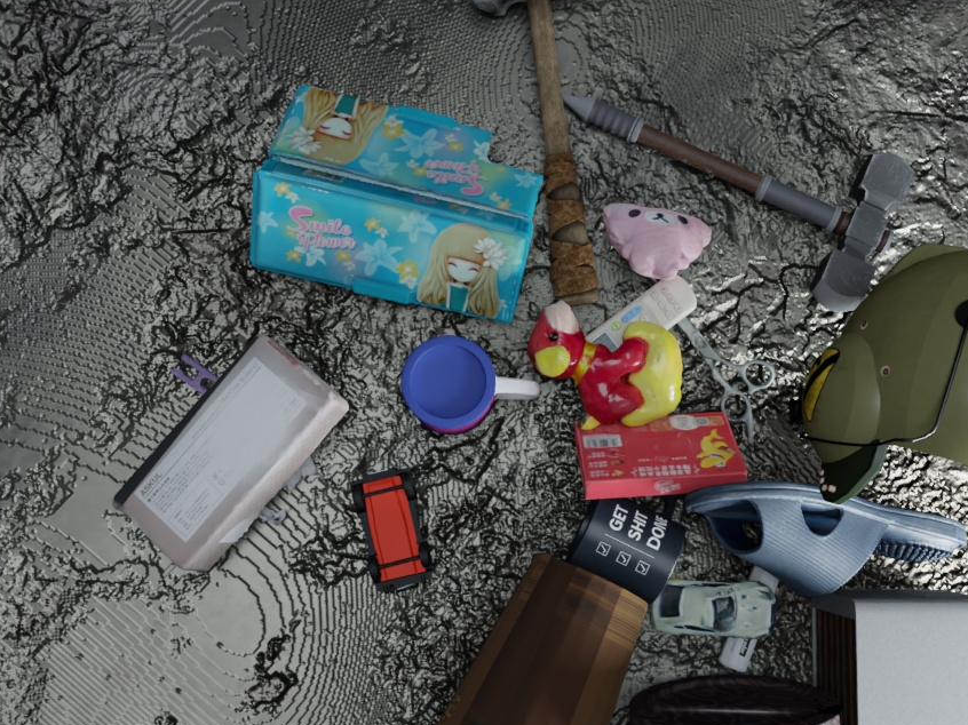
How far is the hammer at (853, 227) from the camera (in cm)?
94.1
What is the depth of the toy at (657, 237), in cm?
90.4
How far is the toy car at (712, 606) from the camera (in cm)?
87.7
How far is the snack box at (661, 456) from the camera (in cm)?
87.9
